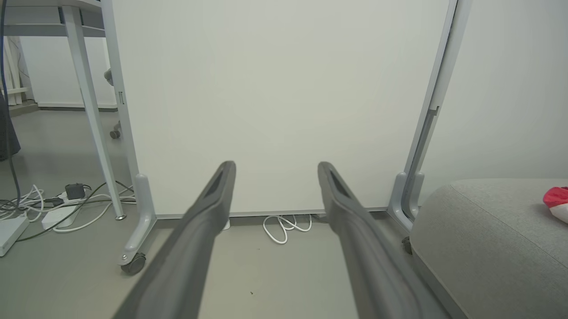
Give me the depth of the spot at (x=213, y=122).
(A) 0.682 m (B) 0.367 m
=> A
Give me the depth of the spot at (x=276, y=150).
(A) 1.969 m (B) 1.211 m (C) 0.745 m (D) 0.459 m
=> C
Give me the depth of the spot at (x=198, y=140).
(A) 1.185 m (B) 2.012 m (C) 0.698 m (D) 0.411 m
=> C
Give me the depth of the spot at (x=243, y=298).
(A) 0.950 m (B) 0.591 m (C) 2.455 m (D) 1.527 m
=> B
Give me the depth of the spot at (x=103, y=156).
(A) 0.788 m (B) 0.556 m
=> A
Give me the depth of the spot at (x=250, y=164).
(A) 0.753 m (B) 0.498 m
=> A
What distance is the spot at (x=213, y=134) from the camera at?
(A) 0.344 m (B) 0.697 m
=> B
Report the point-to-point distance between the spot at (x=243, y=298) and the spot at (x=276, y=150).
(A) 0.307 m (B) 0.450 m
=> B
